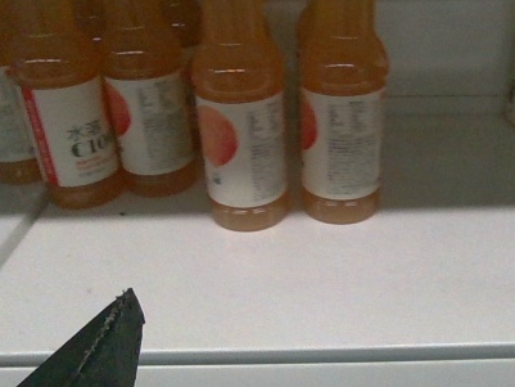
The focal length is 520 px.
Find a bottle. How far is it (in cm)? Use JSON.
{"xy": [344, 62], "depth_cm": 34.7}
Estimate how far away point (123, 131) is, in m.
0.412
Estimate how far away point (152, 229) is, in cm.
40.2
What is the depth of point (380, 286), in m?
0.343
